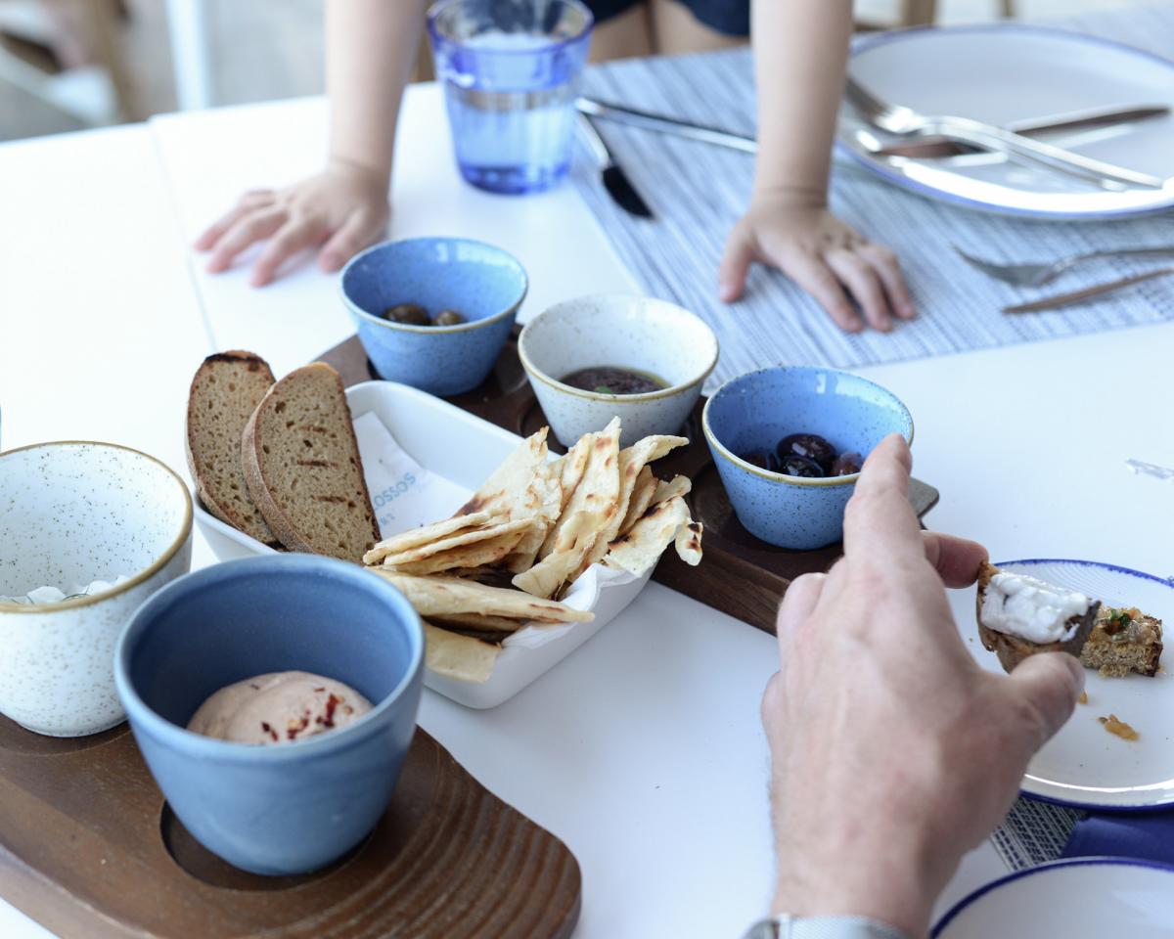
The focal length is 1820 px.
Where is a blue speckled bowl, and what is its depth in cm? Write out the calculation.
Pixel: (259, 641)
Edges: (262, 557), (288, 873)
Size in pixels = sqrt((288 - 262)^2 + (873 - 557)^2) = 317 px
Physical size: about 11.1 cm
Distance from the camera = focal length * physical size / size in pixels = 1820 * 11.1 / 317 = 63.7 cm
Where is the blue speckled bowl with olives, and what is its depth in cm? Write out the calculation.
Pixel: (787, 447)
Edges: (735, 509), (867, 380)
Size in pixels = sqrt((867 - 735)^2 + (509 - 380)^2) = 185 px
Physical size: about 8.0 cm
Distance from the camera = focal length * physical size / size in pixels = 1820 * 8.0 / 185 = 78.7 cm
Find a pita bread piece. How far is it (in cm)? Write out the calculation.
Pixel: (477, 600)
Edges: (368, 569), (593, 618)
Size in pixels = sqrt((593 - 368)^2 + (618 - 569)^2) = 230 px
Physical size: about 8.7 cm
Distance from the camera = focal length * physical size / size in pixels = 1820 * 8.7 / 230 = 68.8 cm
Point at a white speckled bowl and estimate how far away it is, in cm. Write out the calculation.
Pixel: (616, 347)
Edges: (522, 364), (715, 362)
Size in pixels = sqrt((715 - 522)^2 + (364 - 362)^2) = 193 px
Physical size: about 9.0 cm
Distance from the camera = focal length * physical size / size in pixels = 1820 * 9.0 / 193 = 84.9 cm
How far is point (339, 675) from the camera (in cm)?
66.6
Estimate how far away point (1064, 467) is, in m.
0.867
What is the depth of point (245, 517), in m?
0.759
